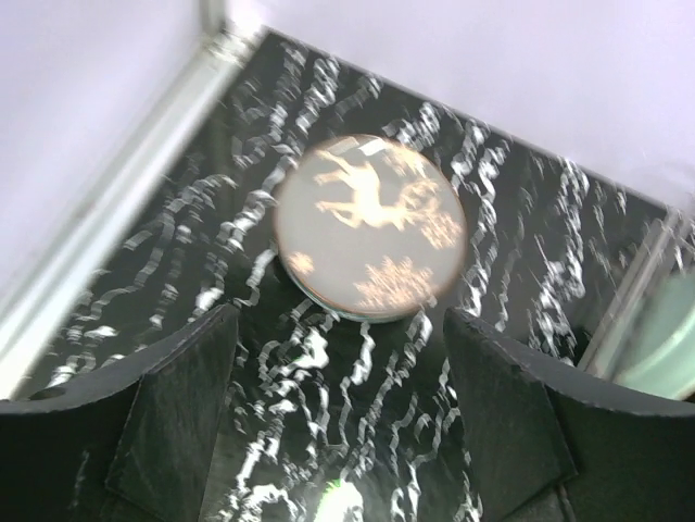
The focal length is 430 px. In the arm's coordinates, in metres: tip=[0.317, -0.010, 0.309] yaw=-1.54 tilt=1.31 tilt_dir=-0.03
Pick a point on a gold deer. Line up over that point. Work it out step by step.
Gold deer: pixel (414, 206)
Where the gripper would land: (277, 411)
Gap right in the image ≈ 0.136 m
Gap up in the image ≈ 0.227 m
Image right, in the arm's axes = (cos(yaw), sin(yaw)) = (cos(-1.54), sin(-1.54)) = (0.031, -1.000)
Image up, in the arm's axes = (-sin(yaw), cos(yaw)) = (1.000, 0.031)
Move = gap right · image right + gap up · image up = 0.136 · (0.031, -1.000) + 0.227 · (1.000, 0.031) = (0.231, -0.129) m
New position = tip + move = (0.317, -0.010) + (0.231, -0.129) = (0.548, -0.139) m
Distance to move = √(0.231² + (-0.129)²) = 0.265 m
Lined up before moving (within 0.02 m)? 0.265 ≥ 0.02, so no
